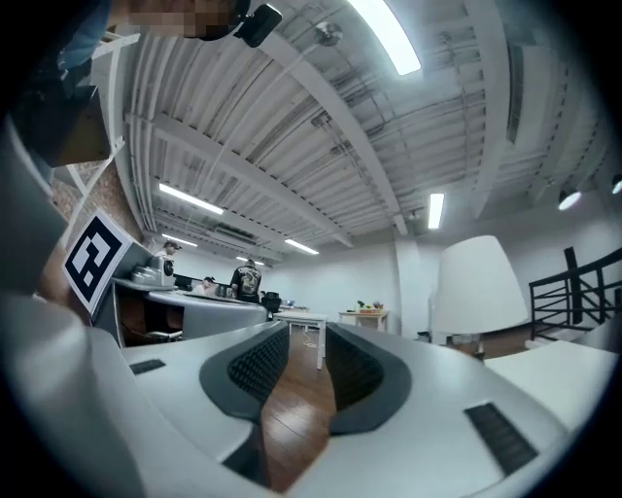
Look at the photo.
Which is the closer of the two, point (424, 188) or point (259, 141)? Going with point (259, 141).
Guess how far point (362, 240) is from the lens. That's 3.89 meters.
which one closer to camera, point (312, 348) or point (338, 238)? Point (312, 348) is the nearer one.
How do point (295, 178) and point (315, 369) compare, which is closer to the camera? Point (315, 369) is closer to the camera.
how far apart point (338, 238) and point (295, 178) Around 1.94 meters.
